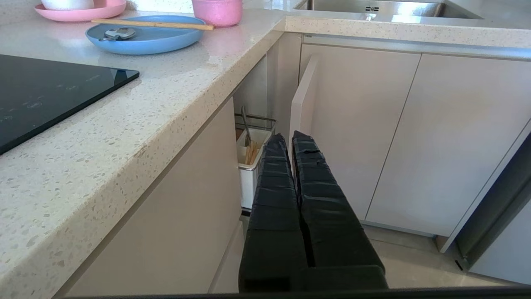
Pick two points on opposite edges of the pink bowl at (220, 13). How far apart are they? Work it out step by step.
True span ≈ 10.2 cm
Endpoints: (194, 13), (242, 13)
Span in pixels = 242 − 194 = 48 px
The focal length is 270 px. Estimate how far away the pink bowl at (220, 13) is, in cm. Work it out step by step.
Distance from the camera = focal length × true span / span in pixels = 270 × 10.2 / 48 = 57.4 cm
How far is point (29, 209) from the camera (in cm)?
17.7
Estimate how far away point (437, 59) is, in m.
0.681
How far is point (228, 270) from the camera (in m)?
0.639
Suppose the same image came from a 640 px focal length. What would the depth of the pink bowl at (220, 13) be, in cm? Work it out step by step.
Distance from the camera = focal length × true span / span in pixels = 640 × 10.2 / 48 = 136.0 cm
